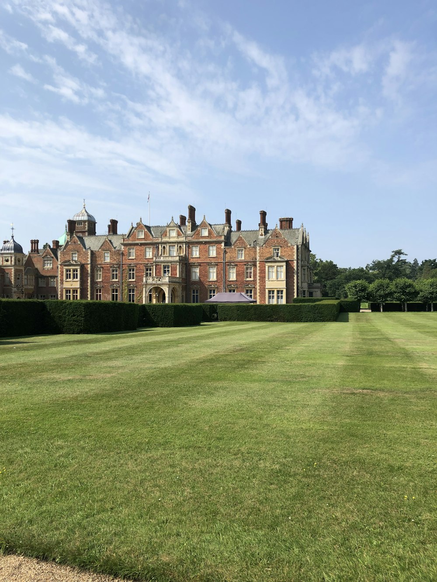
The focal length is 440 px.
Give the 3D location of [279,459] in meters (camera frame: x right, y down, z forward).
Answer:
(0.76, 2.11, 5.52)

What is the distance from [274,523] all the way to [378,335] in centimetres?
2103

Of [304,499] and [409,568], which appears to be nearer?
[409,568]

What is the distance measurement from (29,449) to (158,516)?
253 centimetres

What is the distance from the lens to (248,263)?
60.2m

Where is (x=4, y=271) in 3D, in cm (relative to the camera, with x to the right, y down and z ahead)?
(-3317, -298, 6838)

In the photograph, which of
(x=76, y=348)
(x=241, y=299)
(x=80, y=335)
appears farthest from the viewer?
(x=241, y=299)

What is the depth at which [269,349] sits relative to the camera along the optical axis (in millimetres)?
16406

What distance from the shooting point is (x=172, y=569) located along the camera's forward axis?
3.51 meters

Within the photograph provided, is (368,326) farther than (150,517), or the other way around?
(368,326)

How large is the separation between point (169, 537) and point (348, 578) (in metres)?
1.52

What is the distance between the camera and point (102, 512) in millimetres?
4277

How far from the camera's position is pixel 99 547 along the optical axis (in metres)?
3.78

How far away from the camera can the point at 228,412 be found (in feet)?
24.7

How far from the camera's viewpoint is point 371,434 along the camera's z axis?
646cm

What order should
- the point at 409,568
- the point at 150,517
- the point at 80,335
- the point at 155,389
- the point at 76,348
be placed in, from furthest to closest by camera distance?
the point at 80,335
the point at 76,348
the point at 155,389
the point at 150,517
the point at 409,568

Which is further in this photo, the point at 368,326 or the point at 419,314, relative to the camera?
the point at 419,314

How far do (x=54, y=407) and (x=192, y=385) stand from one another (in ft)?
9.66

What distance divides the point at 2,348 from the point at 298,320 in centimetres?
2762

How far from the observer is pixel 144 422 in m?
6.98

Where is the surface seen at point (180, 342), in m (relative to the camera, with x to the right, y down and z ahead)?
(-1.61, 2.20, 18.78)

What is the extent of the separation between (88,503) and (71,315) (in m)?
21.2

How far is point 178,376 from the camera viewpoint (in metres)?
10.7
